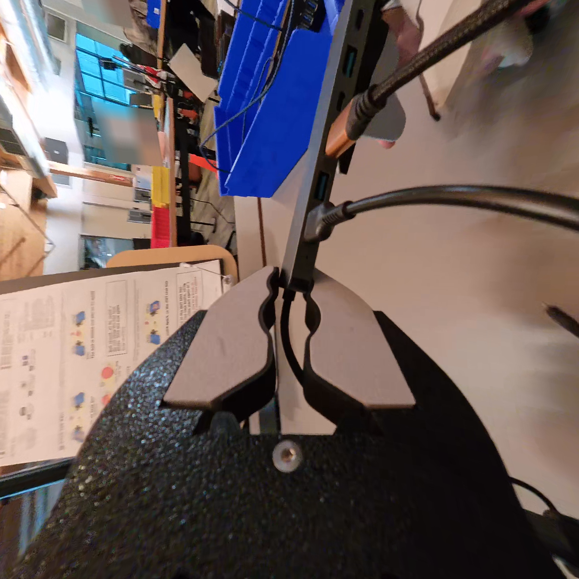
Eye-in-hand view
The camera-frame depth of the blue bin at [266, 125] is 32.7 cm.
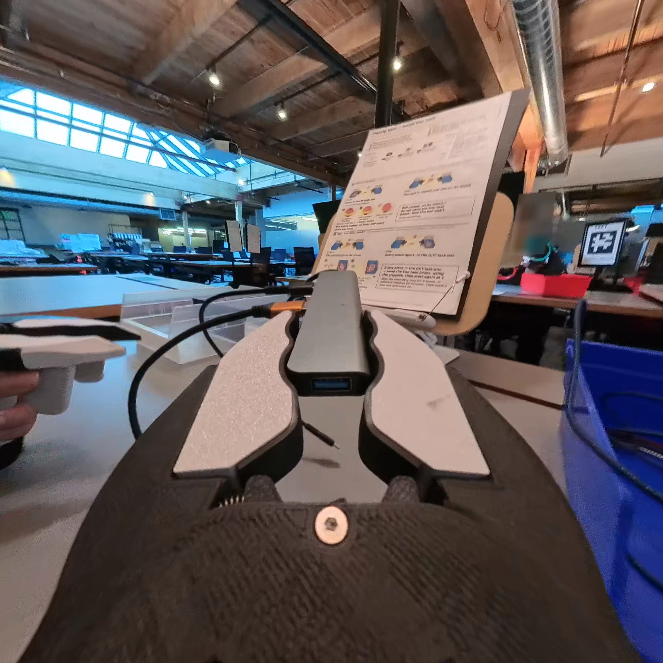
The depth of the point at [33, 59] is 336.1 cm.
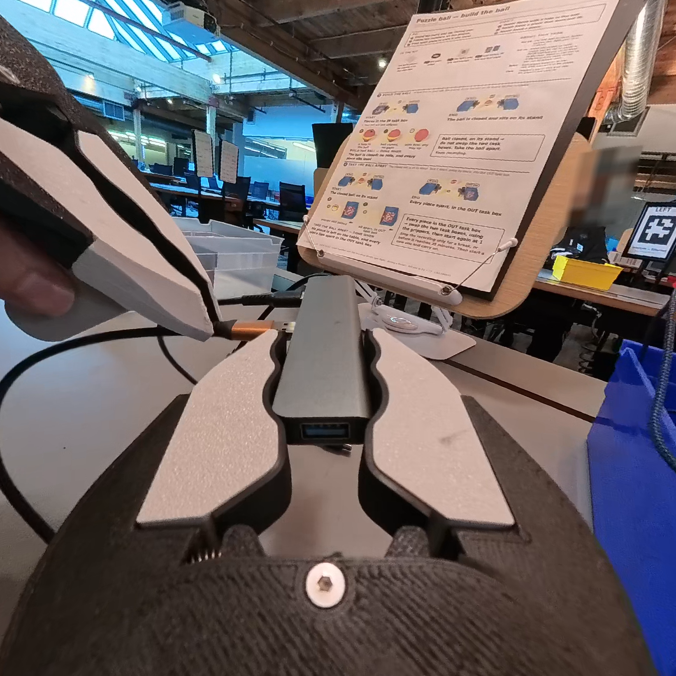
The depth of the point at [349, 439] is 9.1 cm.
